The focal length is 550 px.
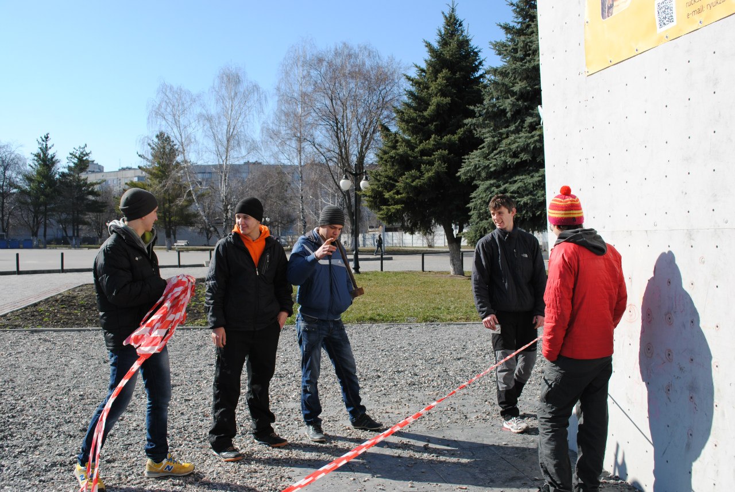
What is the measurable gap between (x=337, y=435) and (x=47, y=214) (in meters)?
68.2

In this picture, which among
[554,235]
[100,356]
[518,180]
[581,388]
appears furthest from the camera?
[518,180]

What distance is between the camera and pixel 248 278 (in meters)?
4.11

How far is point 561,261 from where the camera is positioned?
306 centimetres

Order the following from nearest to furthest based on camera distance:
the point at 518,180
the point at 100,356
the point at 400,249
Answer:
the point at 100,356
the point at 518,180
the point at 400,249

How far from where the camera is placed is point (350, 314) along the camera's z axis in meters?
10.6

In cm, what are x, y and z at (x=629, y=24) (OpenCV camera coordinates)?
(158, -134, 334)

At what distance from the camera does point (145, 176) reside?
185 ft

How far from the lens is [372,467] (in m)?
3.83

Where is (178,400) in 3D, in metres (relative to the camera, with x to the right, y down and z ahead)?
(-1.82, 1.50, 5.35)

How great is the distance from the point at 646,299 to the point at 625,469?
1160mm

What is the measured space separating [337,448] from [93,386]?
10.5ft

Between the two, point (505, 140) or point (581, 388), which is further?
point (505, 140)

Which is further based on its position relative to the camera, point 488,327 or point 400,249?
point 400,249

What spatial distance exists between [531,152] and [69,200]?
57468 millimetres

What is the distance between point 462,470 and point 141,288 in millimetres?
2449

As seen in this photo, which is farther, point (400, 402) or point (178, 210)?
point (178, 210)

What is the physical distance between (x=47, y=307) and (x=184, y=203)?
44124 mm

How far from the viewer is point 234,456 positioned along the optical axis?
12.9 feet

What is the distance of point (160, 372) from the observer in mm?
3701

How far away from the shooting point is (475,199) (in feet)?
61.9

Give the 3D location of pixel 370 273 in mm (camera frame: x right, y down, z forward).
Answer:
(98, 1055, 20953)

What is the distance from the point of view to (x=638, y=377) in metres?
3.42
